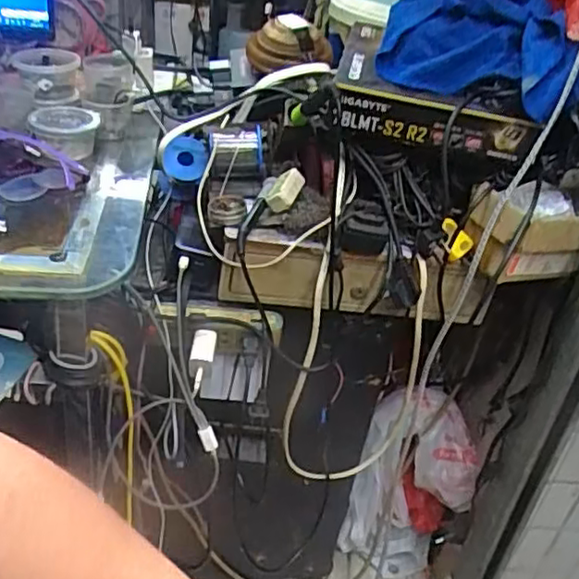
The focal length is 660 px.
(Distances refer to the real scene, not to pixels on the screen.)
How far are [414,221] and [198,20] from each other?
166.1 cm

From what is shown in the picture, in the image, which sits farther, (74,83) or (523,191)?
(74,83)

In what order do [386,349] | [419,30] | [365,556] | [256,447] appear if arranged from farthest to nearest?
[365,556] > [256,447] > [386,349] > [419,30]

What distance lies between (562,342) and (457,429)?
0.318m

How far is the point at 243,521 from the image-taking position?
1102 mm

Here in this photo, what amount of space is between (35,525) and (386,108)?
1.787 feet

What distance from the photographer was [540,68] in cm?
67.5

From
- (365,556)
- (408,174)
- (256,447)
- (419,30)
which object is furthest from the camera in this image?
(365,556)

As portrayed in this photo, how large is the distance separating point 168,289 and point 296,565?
603 millimetres

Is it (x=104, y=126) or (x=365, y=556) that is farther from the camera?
(x=365, y=556)

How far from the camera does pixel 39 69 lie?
772 millimetres

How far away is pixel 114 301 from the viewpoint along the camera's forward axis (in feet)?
2.489

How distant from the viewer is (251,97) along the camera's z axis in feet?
2.695

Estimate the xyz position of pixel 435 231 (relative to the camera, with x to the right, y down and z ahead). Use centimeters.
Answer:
(16.3, -6.5, 73.6)

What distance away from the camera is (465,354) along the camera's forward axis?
108.2 centimetres

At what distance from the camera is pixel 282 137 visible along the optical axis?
2.650 feet

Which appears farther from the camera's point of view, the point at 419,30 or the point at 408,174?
the point at 408,174

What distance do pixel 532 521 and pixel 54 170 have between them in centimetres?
81.5

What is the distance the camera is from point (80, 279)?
56.3 centimetres

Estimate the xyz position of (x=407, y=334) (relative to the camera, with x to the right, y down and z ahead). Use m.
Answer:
(0.151, 0.057, 0.848)

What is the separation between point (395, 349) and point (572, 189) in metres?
0.291

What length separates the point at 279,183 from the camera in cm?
76.8

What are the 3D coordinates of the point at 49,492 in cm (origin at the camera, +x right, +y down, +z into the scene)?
(-12.1, 10.2, 33.3)
